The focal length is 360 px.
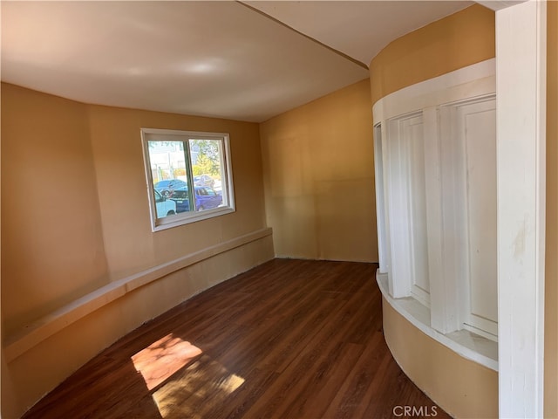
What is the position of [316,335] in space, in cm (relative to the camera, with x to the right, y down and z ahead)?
(32, 109, 316)

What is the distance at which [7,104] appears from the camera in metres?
2.44

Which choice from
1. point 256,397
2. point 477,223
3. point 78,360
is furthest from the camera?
point 78,360

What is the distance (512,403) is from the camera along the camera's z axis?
4.60 ft

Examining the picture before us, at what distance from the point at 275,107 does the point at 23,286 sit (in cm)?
371

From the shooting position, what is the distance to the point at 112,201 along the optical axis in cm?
343

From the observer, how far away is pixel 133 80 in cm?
292

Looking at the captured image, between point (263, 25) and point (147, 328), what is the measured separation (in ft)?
9.45

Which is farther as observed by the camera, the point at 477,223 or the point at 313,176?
the point at 313,176

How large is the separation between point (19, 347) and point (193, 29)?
7.53ft

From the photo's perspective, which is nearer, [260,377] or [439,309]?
[439,309]

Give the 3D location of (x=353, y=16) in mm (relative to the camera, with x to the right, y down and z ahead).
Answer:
(430, -1113, 2098)

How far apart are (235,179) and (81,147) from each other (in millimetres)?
2415

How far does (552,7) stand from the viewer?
1.22 meters

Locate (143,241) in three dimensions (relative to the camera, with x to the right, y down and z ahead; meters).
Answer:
(-1.40, 0.33, 3.76)

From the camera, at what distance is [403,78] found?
2.29m

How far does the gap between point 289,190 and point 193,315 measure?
263 cm

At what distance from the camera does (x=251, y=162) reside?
5.68 meters

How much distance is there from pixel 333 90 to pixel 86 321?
4.02 metres

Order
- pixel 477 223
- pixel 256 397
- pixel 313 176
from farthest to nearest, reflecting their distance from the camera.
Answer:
pixel 313 176 → pixel 256 397 → pixel 477 223

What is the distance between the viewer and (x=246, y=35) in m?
2.55

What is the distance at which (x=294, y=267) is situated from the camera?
5.36 metres

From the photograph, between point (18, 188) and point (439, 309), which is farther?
point (18, 188)
